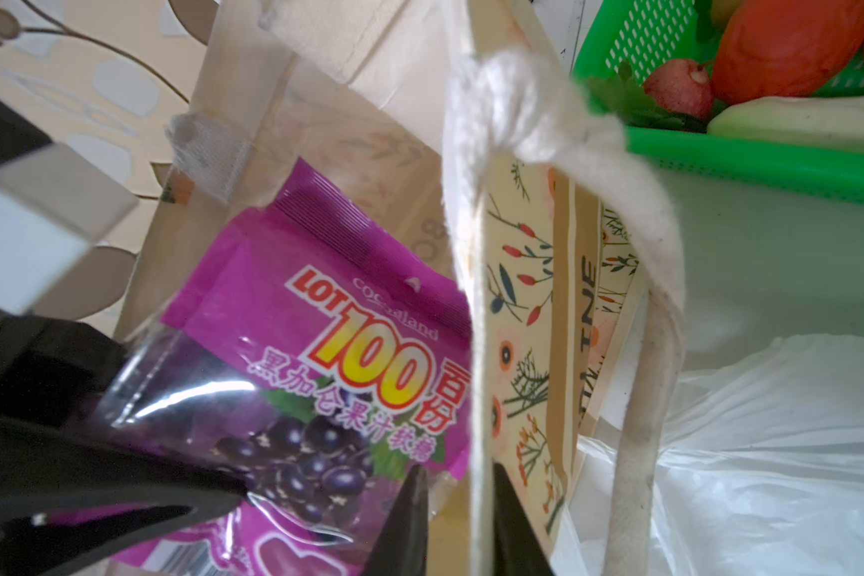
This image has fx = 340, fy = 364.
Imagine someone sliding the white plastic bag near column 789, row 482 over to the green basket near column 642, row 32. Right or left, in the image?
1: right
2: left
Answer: 2: left
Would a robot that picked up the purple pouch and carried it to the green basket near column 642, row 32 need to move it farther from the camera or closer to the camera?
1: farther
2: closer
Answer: 1: farther
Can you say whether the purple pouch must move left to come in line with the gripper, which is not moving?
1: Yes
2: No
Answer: 2: No
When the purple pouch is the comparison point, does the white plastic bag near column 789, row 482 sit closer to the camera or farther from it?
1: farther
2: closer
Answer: 1: farther
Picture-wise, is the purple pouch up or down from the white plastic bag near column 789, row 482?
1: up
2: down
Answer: 1: up
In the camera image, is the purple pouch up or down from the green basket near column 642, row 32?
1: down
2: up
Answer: 1: down
